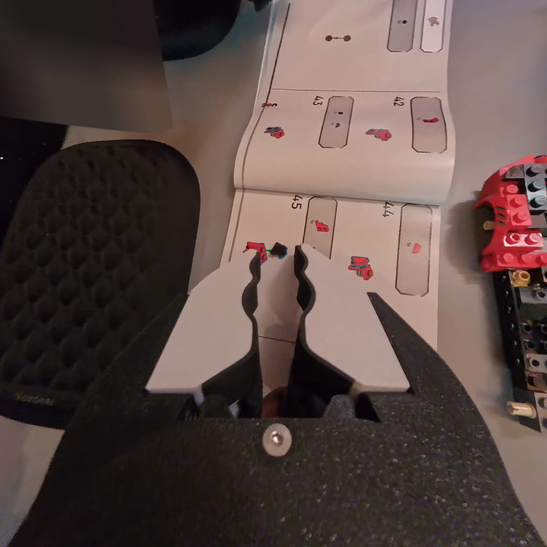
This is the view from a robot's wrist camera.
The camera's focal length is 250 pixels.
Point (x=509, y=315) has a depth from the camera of 12cm.
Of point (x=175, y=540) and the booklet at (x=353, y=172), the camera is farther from the booklet at (x=353, y=172).
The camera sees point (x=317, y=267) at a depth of 11cm.
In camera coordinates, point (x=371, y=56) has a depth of 17cm.
